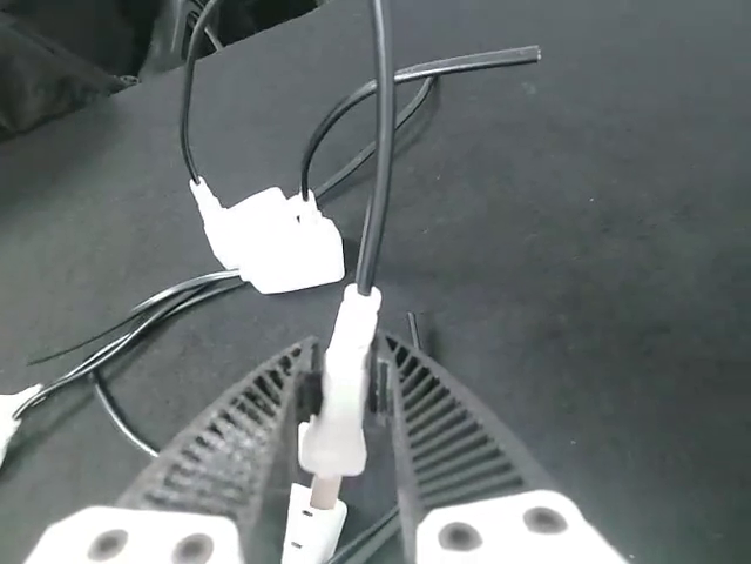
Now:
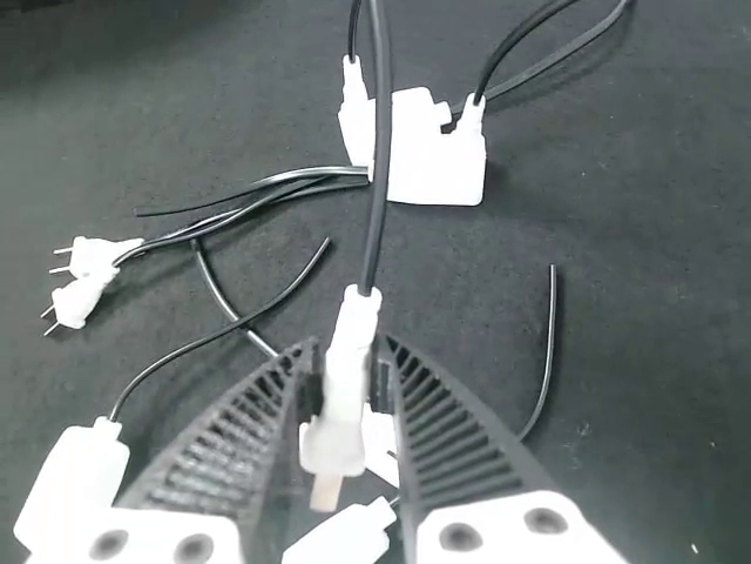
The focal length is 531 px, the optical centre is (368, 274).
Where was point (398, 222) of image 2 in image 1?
[277, 311]
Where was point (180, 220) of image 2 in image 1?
[75, 357]
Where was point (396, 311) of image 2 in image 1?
hidden
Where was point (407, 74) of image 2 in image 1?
[264, 176]
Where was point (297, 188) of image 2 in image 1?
[182, 301]
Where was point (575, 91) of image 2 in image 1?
[405, 162]
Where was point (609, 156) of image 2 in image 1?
[443, 212]
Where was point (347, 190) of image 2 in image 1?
[227, 292]
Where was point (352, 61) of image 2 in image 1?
[197, 183]
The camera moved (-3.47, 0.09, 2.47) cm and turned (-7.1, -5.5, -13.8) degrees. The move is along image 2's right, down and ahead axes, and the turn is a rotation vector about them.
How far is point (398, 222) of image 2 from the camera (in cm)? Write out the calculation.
Same point in image 1: (277, 311)
Lens distortion: small
Corrected for the turn = (277, 311) rotated by (7.1, 5.5, 13.8) degrees = (330, 229)
Parallax in x = 330 - 398 = -68 px
Pixels from centre = 330 - 368 = -38 px
Depth = (focal length * move right - pixels from centre * move ahead) / parallax = (531 * (-3.47) - (-38) * 2.47) / (-68) = (-1842.57 - (-93.86)) / (-68) = -1748.71 / (-68) = 25.7 cm
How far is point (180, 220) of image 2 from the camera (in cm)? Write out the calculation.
Same point in image 1: (75, 357)
Lens distortion: small
Corrected for the turn = (75, 357) rotated by (7.1, 5.5, 13.8) degrees = (136, 226)
Parallax in x = 136 - 180 = -44 px
Pixels from centre = 136 - 368 = -232 px
Depth = (focal length * move right - pixels from centre * move ahead) / parallax = (531 * (-3.47) - (-232) * 2.47) / (-44) = (-1842.57 - (-573.04)) / (-44) = -1269.53 / (-44) = 28.9 cm
